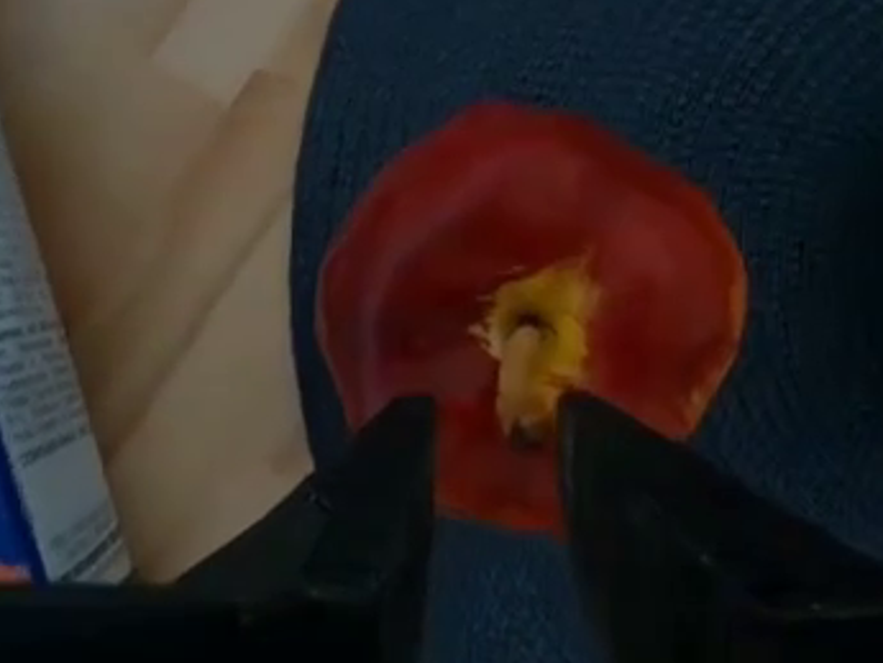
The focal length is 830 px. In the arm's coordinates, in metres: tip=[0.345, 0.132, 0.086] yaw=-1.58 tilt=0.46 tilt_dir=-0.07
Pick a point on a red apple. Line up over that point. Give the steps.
Red apple: pixel (533, 311)
Going straight down, the gripper lands at: (501, 430)
Offset right in the image ≈ 0.005 m
Offset up in the image ≈ 0.018 m
Image right, in the arm's axes = (cos(yaw), sin(yaw)) = (cos(-1.58), sin(-1.58)) = (-0.009, -1.000)
Image up, in the arm's axes = (-sin(yaw), cos(yaw)) = (1.000, -0.009)
Move = offset right × image right + offset up × image up = 0.005 × (-0.009, -1.000) + 0.018 × (1.000, -0.009) = (0.018, -0.005) m
New position = tip + move = (0.345, 0.132) + (0.018, -0.005) = (0.363, 0.127) m
Length of the move = √(0.018² + (-0.005)²) = 0.019 m
Already lined up (within 0.02 m)? 0.019 < 0.02, so yes
